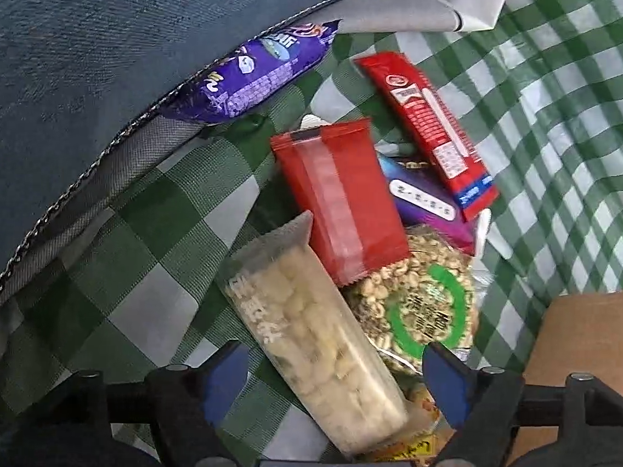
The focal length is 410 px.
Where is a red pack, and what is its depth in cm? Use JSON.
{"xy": [343, 198], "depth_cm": 20.4}
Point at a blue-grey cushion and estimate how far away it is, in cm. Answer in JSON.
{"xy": [74, 22], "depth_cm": 6.7}
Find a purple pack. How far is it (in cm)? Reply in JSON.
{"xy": [255, 74], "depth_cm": 18.0}
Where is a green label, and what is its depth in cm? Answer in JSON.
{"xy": [425, 307], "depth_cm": 22.8}
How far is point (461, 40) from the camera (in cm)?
34.1
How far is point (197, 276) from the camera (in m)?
0.167
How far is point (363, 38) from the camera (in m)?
0.271
